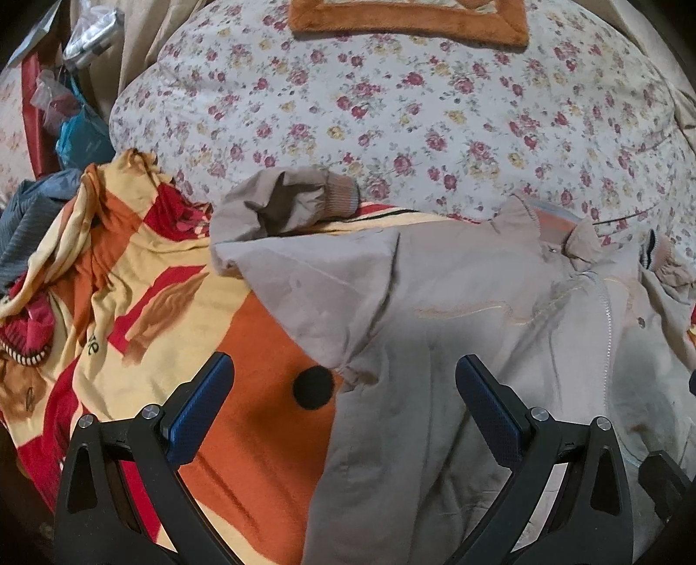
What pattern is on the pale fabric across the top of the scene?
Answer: small flowers
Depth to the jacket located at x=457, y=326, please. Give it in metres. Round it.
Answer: roughly 0.18m
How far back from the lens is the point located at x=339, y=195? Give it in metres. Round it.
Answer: roughly 0.32m
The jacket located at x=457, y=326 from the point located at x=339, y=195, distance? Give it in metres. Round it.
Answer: roughly 0.22m
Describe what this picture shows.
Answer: A grey jacket lies spread out on a colorful blanket in front of a large fabric-covered bundle, with the dark jaws of a gripper in the foreground.
